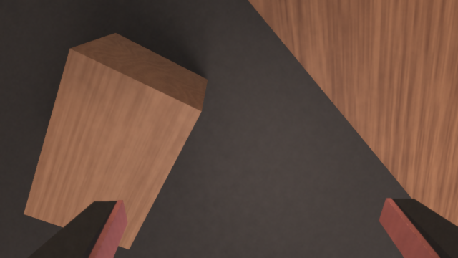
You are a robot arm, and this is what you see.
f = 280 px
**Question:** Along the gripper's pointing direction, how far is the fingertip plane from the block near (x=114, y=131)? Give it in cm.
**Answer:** 4.2 cm

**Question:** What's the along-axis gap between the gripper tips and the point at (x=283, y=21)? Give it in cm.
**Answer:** 9.2 cm

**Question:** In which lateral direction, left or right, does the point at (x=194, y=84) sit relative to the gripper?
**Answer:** left

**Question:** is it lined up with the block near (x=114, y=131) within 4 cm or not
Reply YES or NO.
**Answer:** NO

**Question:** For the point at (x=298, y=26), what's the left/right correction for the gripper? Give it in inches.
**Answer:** right: 1.2 in

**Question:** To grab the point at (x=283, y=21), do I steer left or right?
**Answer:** right

